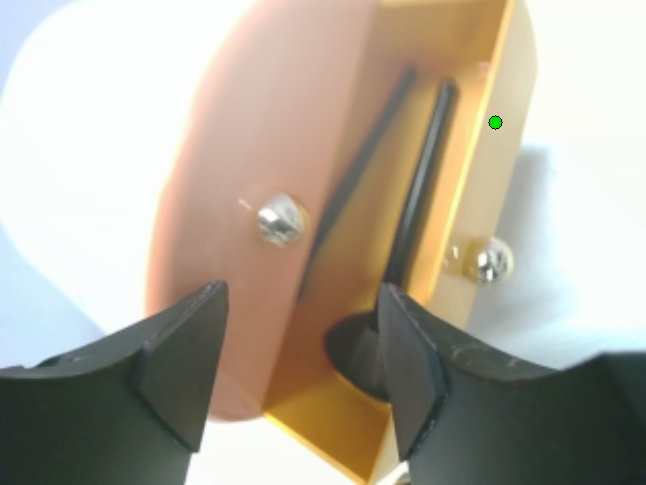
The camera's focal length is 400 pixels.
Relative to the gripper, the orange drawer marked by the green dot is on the right.
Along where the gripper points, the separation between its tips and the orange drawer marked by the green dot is 0.06 metres.
